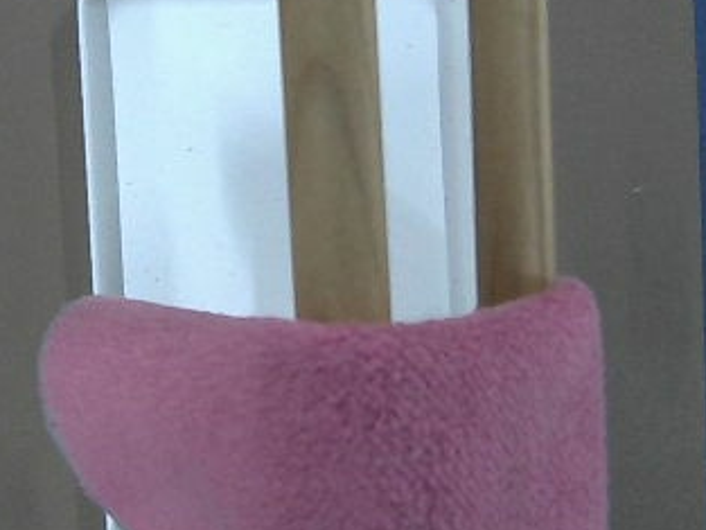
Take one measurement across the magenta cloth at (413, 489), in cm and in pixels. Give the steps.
True span ≈ 8.3 cm
Edges: (95, 500), (604, 483)
Span in pixels = √((604 - 95)² + (500 - 483)²) = 509 px
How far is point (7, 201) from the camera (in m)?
0.274
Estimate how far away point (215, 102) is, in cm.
28.2
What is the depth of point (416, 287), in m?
0.294
